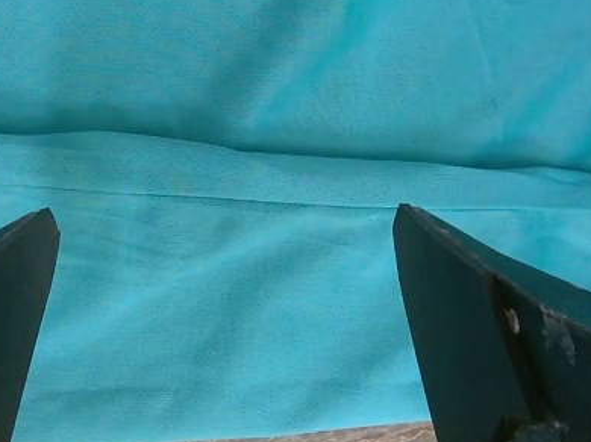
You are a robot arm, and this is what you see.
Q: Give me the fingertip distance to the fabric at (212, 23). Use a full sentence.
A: The fabric at (212, 23) sits 0.100 m from the gripper's fingertips.
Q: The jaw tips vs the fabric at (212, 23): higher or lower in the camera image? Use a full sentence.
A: In the camera image, the jaw tips appear lower than the fabric at (212, 23).
